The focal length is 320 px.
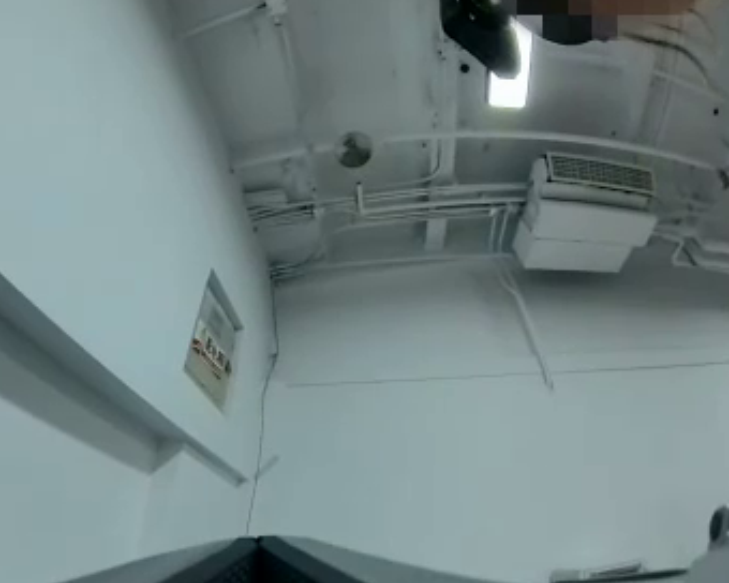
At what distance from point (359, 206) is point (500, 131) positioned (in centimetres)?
89.7

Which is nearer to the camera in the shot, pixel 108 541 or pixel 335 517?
pixel 108 541

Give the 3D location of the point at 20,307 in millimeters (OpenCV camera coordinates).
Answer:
(-642, -10, 396)

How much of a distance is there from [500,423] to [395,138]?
1604 millimetres

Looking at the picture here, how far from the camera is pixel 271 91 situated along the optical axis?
1.62 m

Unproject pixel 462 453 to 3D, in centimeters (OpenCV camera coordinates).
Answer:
(55.3, 80.7, 162.5)

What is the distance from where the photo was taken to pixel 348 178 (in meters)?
2.12

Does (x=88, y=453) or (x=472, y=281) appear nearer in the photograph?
(x=88, y=453)

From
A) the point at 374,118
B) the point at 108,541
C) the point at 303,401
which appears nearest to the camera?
the point at 108,541

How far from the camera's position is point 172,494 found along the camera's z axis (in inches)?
31.40

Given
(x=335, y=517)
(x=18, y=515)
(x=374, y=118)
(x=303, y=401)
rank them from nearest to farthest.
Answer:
1. (x=18, y=515)
2. (x=335, y=517)
3. (x=303, y=401)
4. (x=374, y=118)

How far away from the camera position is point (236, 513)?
1277mm

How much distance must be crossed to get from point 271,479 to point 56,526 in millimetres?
1184

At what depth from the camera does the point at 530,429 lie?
5.653 feet

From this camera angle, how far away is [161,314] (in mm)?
858

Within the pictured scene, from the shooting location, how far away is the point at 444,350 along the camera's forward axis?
206.1 cm

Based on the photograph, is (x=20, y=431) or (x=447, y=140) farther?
(x=447, y=140)

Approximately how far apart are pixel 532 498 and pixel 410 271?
1643 millimetres

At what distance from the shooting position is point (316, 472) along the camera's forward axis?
4.962 ft

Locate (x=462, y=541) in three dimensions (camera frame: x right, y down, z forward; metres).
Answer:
(0.556, 1.129, 1.322)

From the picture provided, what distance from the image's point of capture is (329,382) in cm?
188.9

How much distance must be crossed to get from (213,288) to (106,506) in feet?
3.38

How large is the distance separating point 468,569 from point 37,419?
1818 mm
